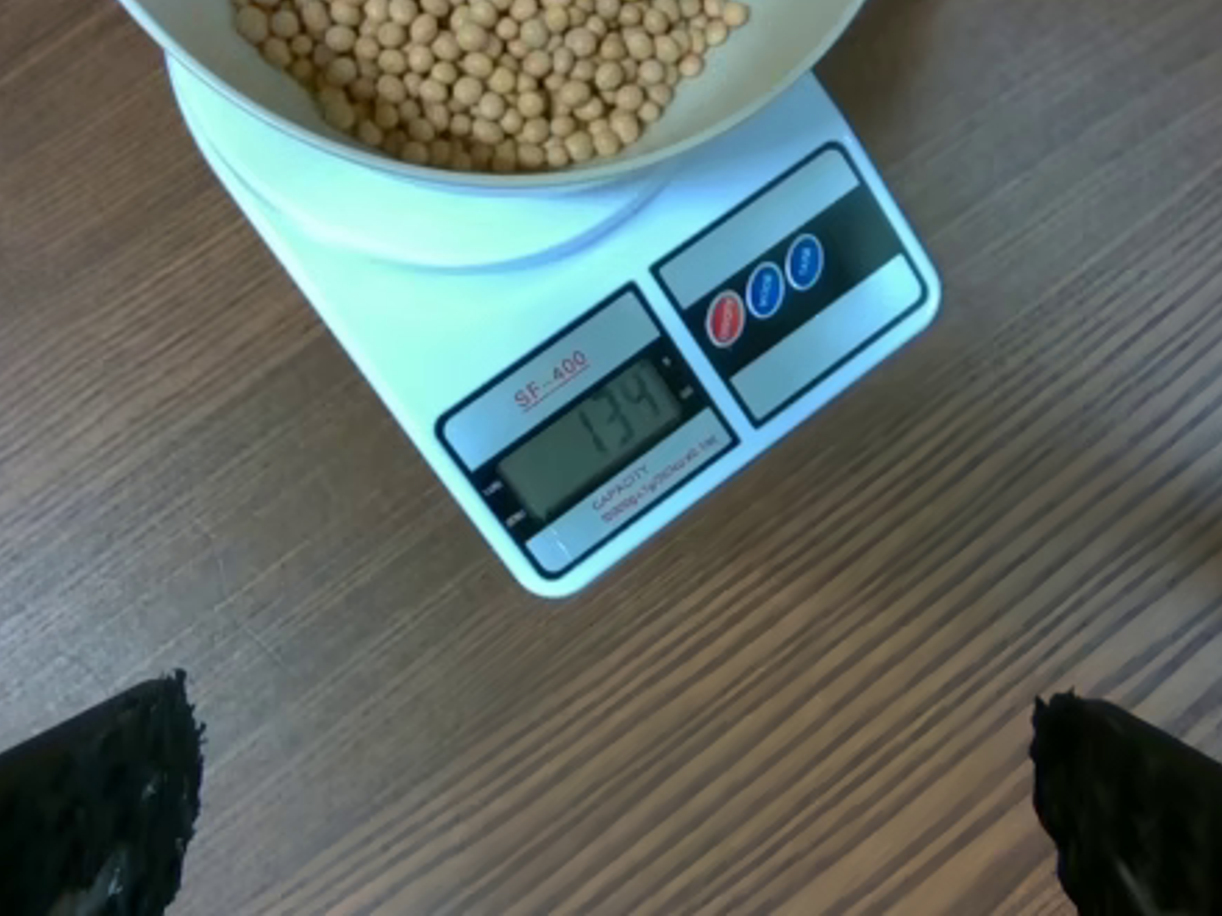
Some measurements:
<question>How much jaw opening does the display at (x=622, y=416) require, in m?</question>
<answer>0.020 metres, roughly.</answer>
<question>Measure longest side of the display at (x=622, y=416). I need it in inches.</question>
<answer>About 2.0 inches.</answer>
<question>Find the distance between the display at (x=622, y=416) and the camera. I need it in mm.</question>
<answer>Estimated at 252 millimetres.</answer>
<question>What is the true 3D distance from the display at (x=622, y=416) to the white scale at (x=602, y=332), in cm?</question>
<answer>I'd say 2.4 centimetres.</answer>
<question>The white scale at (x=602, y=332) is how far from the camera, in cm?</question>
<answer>The white scale at (x=602, y=332) sits about 24.8 centimetres away.</answer>
